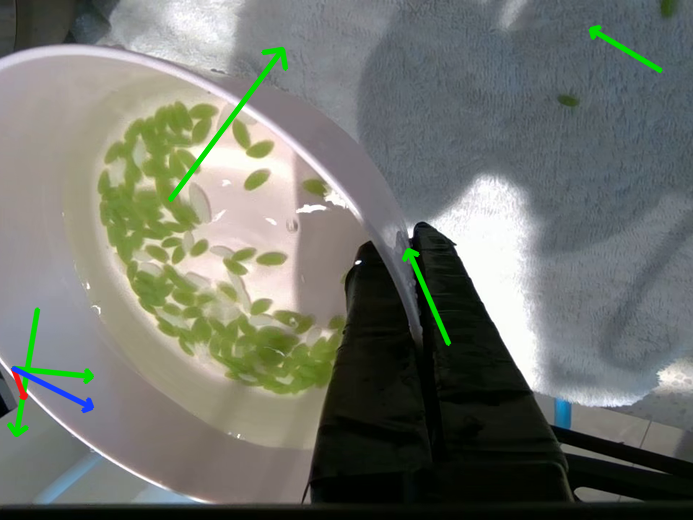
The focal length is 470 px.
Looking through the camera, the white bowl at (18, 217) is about 15.4 cm away.
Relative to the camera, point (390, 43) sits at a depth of 19.0 cm.
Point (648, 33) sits 15.7 cm from the camera.
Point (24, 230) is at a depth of 15.7 cm.
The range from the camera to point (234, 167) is 14.4 cm.
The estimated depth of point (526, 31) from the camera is 17.3 cm.
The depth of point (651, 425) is 22.9 cm.
